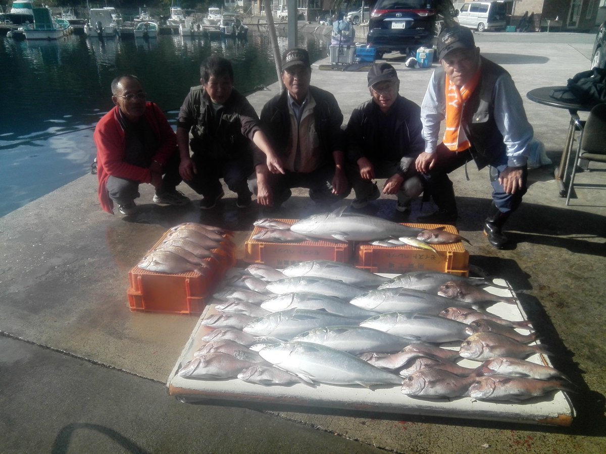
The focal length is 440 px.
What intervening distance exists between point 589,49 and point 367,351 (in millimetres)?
22345

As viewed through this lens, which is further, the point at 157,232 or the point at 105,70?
the point at 105,70

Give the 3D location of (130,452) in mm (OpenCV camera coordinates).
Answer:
(-830, 1088, 2107)

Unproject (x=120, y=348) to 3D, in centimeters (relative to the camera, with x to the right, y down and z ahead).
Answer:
(-116, 77, 279)

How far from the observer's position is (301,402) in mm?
2244

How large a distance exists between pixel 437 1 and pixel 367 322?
21.4m

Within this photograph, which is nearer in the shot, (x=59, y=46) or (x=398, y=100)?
(x=398, y=100)

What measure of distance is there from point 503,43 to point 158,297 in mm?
25359

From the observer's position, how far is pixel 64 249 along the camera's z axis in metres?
4.02

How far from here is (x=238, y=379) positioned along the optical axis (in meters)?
2.33

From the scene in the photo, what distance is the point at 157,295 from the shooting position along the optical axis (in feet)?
10.0

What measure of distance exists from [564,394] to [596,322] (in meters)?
1.00

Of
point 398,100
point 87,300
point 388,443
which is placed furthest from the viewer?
point 398,100

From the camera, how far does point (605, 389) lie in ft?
7.86

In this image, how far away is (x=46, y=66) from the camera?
3688 centimetres

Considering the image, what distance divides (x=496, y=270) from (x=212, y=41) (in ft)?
222

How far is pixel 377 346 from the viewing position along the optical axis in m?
2.46

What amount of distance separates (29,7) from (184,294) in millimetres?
79897

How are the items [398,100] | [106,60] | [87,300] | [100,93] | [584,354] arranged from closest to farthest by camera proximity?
[584,354]
[87,300]
[398,100]
[100,93]
[106,60]

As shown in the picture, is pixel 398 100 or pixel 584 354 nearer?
pixel 584 354

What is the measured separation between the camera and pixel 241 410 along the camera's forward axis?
233 centimetres

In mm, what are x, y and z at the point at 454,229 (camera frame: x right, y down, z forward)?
(1221, 18, 3535)

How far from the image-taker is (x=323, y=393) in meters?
2.25
